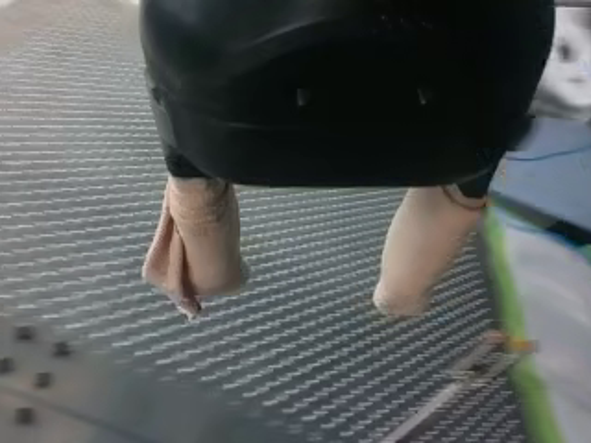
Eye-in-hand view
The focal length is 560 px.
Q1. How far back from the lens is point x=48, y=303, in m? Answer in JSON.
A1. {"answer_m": 0.457}

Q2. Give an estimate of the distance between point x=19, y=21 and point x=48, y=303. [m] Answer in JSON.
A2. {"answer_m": 0.470}

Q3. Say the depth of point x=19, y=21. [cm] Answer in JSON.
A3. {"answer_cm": 74.6}

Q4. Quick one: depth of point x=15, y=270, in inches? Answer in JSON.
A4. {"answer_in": 18.3}

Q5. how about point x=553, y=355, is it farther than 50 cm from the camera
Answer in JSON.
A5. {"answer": true}

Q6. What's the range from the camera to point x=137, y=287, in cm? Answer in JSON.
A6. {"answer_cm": 51.7}

